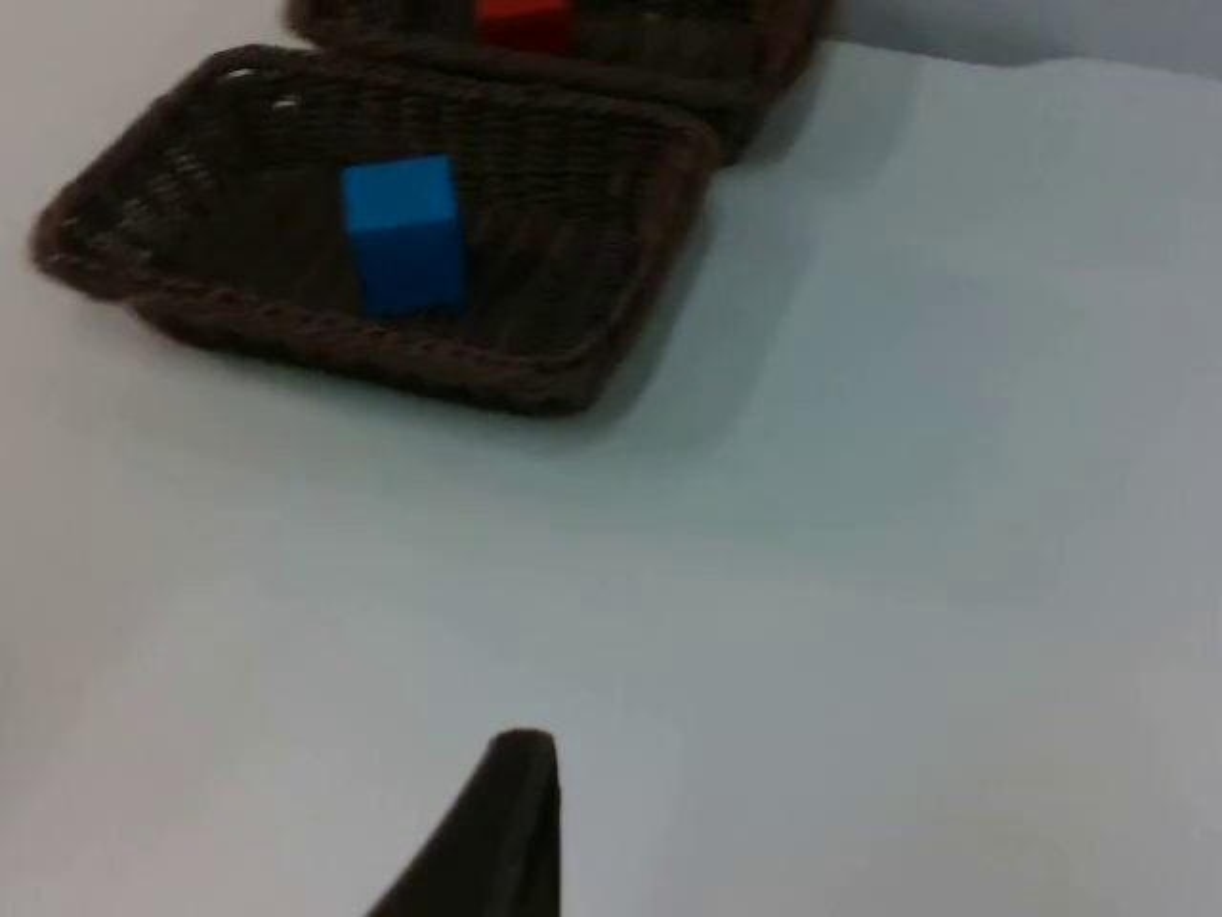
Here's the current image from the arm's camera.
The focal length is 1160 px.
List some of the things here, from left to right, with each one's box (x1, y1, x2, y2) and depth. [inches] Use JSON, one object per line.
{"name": "brown wicker basket", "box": [32, 48, 718, 413], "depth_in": 24.2}
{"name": "brown wicker basket", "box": [286, 0, 836, 159], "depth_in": 26.9}
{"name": "blue cube", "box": [342, 157, 466, 317], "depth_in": 20.8}

